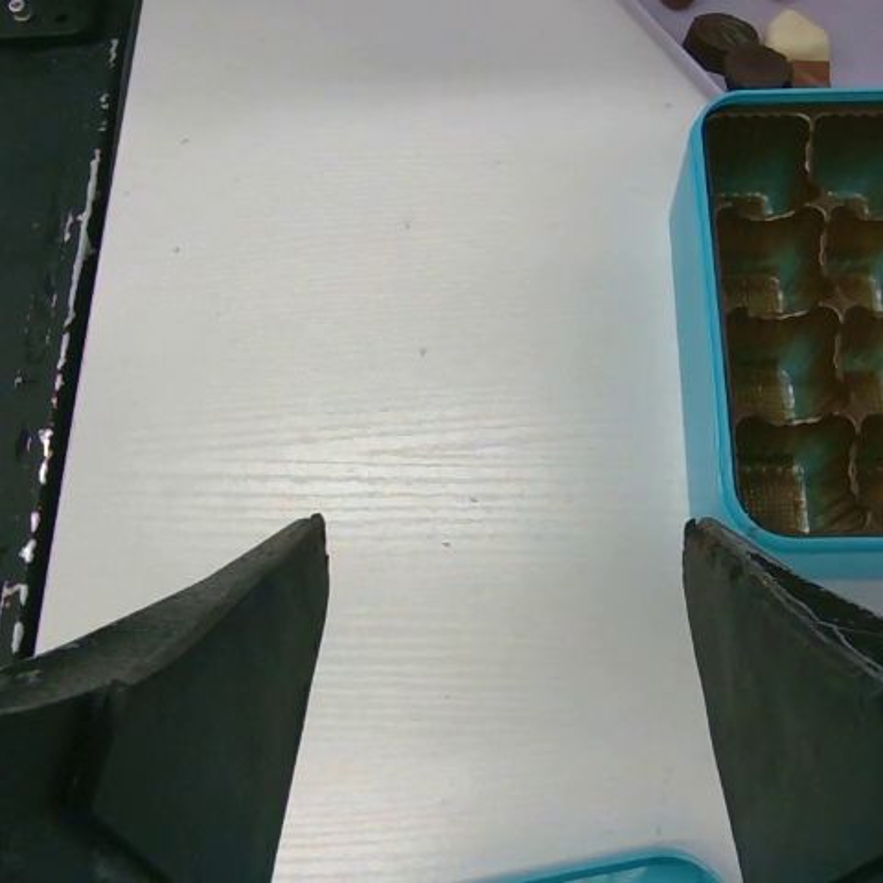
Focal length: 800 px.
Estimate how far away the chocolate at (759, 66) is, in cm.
37.6
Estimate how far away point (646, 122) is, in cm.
37.8
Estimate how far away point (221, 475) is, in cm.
32.8
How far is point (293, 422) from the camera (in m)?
0.33
